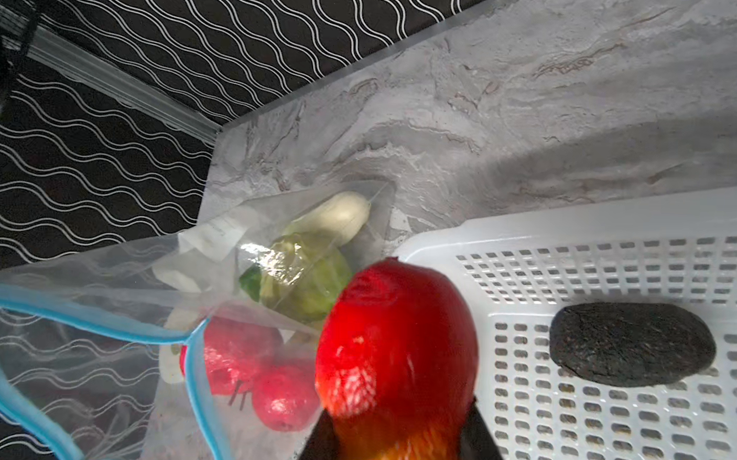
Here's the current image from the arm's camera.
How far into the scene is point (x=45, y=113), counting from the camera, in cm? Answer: Approximately 60.2 cm
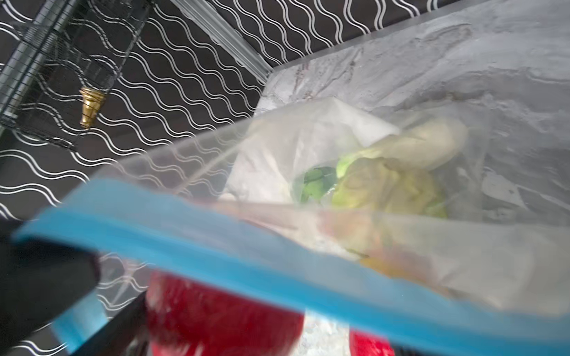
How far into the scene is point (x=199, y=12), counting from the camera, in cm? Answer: Approximately 51.6 cm
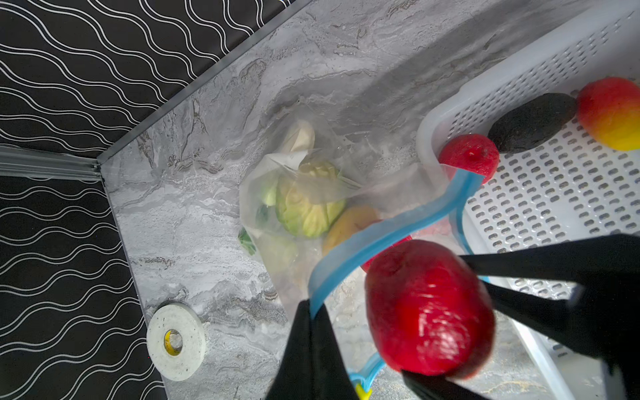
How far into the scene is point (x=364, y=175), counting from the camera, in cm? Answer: Approximately 33.6 cm
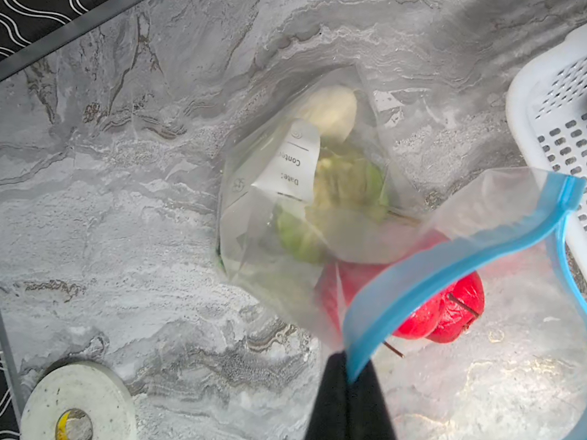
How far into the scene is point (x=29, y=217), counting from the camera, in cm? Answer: Approximately 46.6 cm
